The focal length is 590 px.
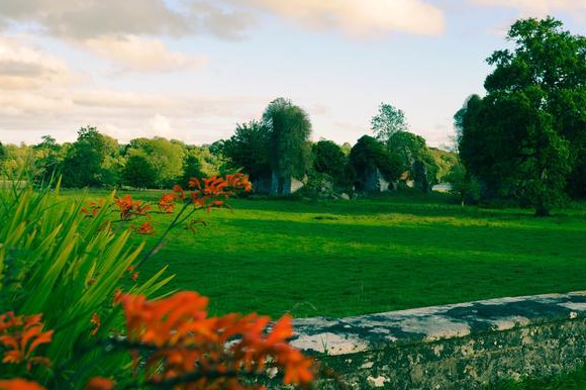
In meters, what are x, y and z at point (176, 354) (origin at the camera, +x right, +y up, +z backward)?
(-0.20, -0.28, -1.10)

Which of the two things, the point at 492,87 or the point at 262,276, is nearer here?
the point at 262,276

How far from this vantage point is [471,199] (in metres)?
45.6

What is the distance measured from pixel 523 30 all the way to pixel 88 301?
31.7 m

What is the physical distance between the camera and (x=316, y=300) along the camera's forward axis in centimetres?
972

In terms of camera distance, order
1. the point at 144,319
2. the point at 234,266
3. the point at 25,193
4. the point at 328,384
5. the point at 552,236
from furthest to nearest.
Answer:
the point at 552,236, the point at 234,266, the point at 328,384, the point at 25,193, the point at 144,319

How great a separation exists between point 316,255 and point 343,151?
2041 inches

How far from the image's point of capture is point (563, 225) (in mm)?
25163

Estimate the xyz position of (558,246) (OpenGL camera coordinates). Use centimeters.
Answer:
(840, -165, -1772)

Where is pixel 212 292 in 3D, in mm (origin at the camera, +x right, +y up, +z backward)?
(-1319, -1645, -10447)

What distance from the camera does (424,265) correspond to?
13682mm

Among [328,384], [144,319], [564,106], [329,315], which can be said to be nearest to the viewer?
[144,319]

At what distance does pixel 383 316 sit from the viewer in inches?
169

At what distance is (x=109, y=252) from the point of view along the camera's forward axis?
8.87ft

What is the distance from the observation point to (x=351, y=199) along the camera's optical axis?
165ft

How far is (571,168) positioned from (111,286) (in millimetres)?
29586

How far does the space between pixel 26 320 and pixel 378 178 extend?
194 feet

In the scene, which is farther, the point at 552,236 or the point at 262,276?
the point at 552,236

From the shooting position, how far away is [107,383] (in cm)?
114

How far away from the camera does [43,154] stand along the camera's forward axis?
3854 mm

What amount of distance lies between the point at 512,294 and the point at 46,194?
8.47 m

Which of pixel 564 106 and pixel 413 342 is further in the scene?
pixel 564 106

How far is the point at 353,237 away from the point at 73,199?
660 inches
